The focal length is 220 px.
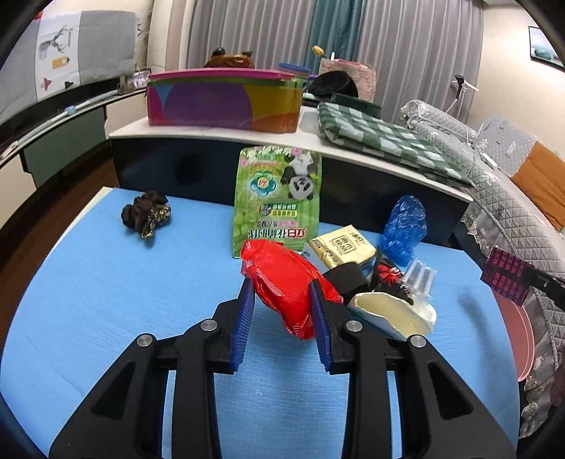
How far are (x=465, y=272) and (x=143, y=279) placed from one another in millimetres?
448

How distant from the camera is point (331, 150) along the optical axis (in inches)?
9.53

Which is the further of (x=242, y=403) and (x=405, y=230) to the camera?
(x=405, y=230)

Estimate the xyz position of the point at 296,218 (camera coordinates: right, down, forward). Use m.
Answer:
(0.015, -0.013, 0.239)

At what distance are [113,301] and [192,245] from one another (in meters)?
0.112

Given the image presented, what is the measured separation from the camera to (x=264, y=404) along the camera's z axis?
0.124 metres

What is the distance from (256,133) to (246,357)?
9.73 inches

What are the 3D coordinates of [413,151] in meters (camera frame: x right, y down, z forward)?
(0.201, -0.121, 0.274)

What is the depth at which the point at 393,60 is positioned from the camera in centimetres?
130.9

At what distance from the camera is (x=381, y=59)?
4.373 ft

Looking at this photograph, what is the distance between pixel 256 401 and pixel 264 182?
0.656 ft

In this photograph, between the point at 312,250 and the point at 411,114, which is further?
the point at 411,114

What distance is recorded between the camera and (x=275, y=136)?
0.837 ft

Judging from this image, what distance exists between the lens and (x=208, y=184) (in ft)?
0.910

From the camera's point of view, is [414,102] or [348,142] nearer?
[348,142]

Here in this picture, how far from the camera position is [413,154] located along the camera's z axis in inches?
9.45

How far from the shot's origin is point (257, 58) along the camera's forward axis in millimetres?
1485

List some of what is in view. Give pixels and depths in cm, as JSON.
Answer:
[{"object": "red plastic bag", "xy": [286, 282], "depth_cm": 11.4}, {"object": "blue worktop", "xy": [105, 300], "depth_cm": 15.6}]
